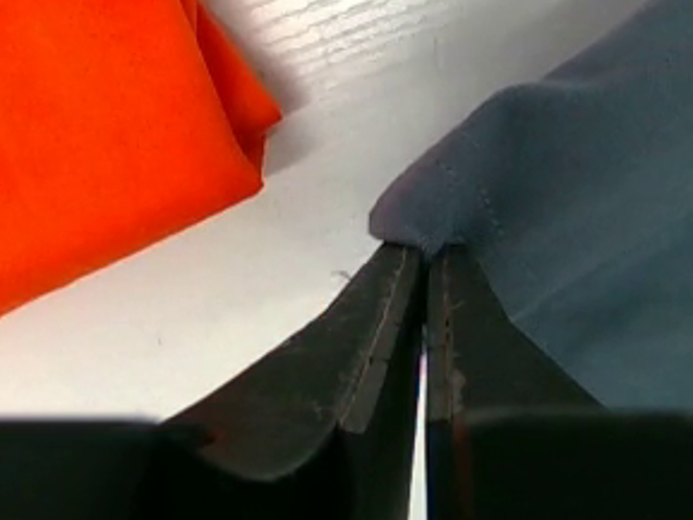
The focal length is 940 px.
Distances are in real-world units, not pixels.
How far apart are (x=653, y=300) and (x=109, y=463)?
212mm

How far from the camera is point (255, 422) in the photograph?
0.265 ft

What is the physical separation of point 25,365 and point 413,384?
7.79 inches

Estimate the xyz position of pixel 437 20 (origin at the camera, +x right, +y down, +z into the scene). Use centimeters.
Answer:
(2.1, -5.6, 21.5)

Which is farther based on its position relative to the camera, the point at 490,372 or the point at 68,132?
the point at 68,132

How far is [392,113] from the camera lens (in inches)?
8.83

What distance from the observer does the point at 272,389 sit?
9.0 cm

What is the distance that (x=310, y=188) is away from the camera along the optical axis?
0.769ft

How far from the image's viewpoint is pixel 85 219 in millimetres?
212

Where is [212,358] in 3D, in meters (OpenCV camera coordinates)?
(-0.034, 0.025, 0.255)

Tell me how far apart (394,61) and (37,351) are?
0.124 m

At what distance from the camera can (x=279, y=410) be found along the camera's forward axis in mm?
84

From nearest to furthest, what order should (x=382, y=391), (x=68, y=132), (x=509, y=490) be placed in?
(x=509, y=490), (x=382, y=391), (x=68, y=132)

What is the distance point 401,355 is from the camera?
9.8 centimetres

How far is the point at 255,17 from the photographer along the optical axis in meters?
0.221

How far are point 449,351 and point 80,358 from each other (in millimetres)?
183

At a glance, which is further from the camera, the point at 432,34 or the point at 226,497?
the point at 432,34

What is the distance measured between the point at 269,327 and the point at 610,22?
4.53 inches

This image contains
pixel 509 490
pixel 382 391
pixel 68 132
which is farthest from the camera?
pixel 68 132

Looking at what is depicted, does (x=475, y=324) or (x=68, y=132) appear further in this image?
(x=68, y=132)

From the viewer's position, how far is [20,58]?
20.6 cm

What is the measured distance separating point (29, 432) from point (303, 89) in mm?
195

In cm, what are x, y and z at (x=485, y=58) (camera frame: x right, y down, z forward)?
(3.3, -4.7, 21.6)
